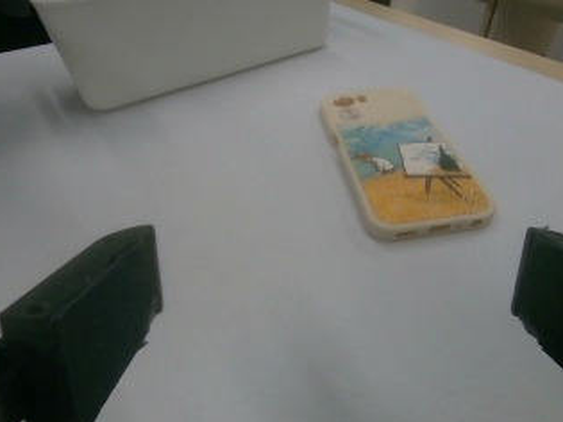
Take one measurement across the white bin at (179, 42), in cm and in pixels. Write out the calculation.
Physical span ≈ 22.3 cm
Edges: (59, 55), (297, 55)
Span in pixels = 297 - 59 = 238 px
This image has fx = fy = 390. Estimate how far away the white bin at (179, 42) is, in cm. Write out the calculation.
Distance = focal length · physical span / span in pixels = 390 · 22.3 / 238 = 36.5 cm
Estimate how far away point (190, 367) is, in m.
0.180
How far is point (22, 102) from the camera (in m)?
0.369
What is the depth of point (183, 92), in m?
0.375
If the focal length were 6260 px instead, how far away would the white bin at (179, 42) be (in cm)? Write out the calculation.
Distance = focal length · physical span / span in pixels = 6260 · 22.3 / 238 = 586.5 cm
